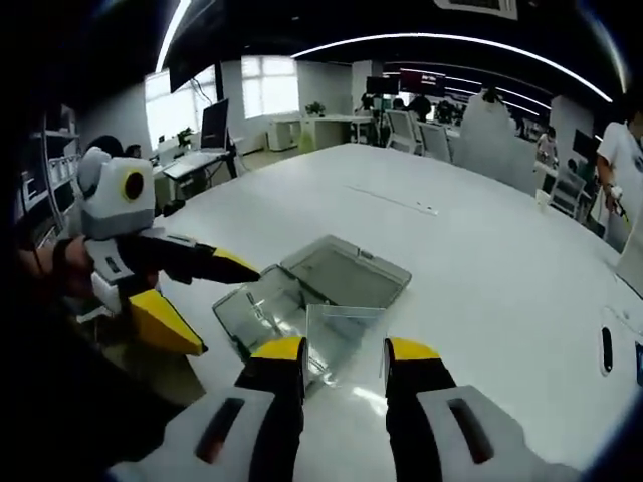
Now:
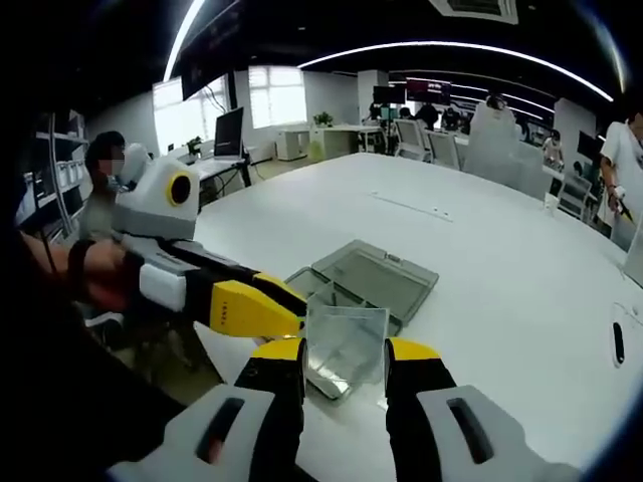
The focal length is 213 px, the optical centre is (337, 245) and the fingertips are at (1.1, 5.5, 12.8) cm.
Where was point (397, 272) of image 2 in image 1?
[369, 269]
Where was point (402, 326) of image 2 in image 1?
[369, 325]
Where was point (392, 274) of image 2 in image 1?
[364, 271]
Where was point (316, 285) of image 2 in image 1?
[285, 283]
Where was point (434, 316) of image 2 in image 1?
[406, 315]
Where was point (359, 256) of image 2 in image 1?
[332, 252]
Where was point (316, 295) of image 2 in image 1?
[285, 293]
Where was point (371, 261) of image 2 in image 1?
[344, 257]
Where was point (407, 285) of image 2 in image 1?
[379, 283]
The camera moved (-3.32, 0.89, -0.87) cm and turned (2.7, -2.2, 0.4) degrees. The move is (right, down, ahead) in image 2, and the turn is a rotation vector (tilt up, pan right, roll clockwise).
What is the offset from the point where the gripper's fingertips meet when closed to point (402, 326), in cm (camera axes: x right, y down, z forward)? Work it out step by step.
Match in image 1: (369, 325)
Lens distortion: too large to triangulate
Depth ≈ 21.8 cm
Right of the camera ≈ 7.2 cm
Down from the camera ≈ 9.2 cm
Offset = (right, down, depth) − fingertips = (7.2, 9.2, 21.8) − (1.1, 5.5, 12.8) = (6.1, 3.7, 9.0) cm
Between the fingers? no
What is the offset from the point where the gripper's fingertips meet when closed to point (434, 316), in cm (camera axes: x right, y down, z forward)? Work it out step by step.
Match in image 1: (406, 315)
Lens distortion: too large to triangulate
Depth ≈ 27.1 cm
Right of the camera ≈ 13.9 cm
Down from the camera ≈ 10.3 cm
Offset = (right, down, depth) − fingertips = (13.9, 10.3, 27.1) − (1.1, 5.5, 12.8) = (12.8, 4.8, 14.3) cm
Between the fingers? no
